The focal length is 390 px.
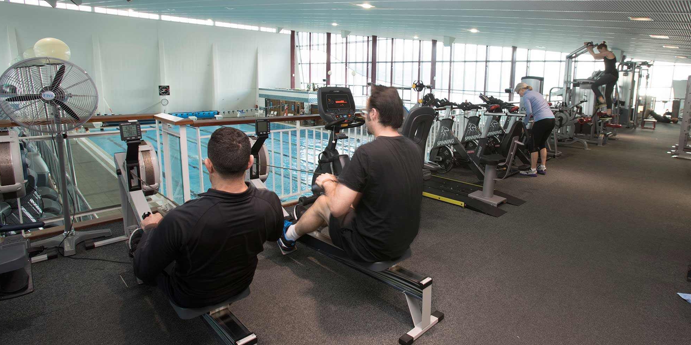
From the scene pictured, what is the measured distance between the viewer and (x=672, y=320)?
2363 millimetres

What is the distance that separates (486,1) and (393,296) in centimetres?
407

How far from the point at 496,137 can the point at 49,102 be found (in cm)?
574

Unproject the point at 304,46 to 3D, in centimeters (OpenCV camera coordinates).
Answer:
(-239, -730, 2272)

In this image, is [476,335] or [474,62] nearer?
[476,335]

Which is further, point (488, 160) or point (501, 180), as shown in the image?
point (501, 180)

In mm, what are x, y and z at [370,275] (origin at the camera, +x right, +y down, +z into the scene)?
(150, 619, 2356)

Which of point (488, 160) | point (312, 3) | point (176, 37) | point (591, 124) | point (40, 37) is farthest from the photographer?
point (176, 37)

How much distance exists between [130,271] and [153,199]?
62.9 inches

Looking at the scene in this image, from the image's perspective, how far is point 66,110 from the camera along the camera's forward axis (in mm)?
2746

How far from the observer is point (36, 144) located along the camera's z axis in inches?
216

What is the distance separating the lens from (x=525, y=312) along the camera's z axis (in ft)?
7.88

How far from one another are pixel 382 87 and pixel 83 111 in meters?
2.22

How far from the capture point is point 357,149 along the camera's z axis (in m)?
2.05

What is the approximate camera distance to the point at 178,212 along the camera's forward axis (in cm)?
148

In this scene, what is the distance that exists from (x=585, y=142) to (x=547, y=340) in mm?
8024

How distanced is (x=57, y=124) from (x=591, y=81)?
10084mm

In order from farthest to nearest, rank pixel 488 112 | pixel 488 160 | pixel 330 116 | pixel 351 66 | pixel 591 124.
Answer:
pixel 351 66
pixel 591 124
pixel 488 112
pixel 488 160
pixel 330 116

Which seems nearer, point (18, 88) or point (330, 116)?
point (18, 88)

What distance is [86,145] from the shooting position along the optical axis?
10.9 m

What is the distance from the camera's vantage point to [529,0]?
4378 millimetres

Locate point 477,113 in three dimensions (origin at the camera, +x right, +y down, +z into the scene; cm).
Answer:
(259, -115, 765)

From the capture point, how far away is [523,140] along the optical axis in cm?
653
